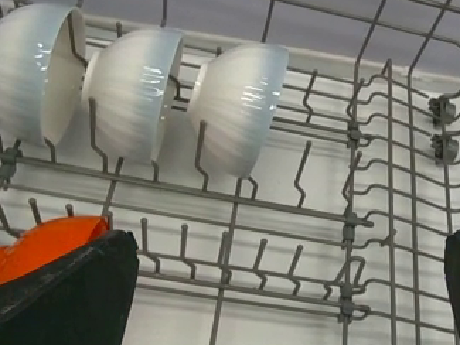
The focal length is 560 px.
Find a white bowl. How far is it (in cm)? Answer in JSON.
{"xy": [130, 88], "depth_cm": 41.5}
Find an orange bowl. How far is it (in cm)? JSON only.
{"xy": [51, 238], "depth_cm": 33.4}
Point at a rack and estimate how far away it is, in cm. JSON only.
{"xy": [316, 250], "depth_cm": 51.0}
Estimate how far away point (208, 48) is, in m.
0.60
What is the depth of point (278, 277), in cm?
48.3
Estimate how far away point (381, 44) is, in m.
0.62
